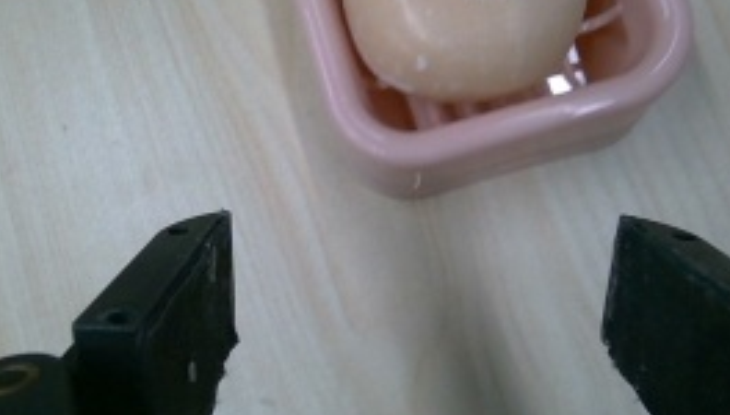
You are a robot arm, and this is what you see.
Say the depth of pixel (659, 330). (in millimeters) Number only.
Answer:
79
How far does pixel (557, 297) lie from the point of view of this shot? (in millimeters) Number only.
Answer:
156
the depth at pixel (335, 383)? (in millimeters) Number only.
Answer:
158
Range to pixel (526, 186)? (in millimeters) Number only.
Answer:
161
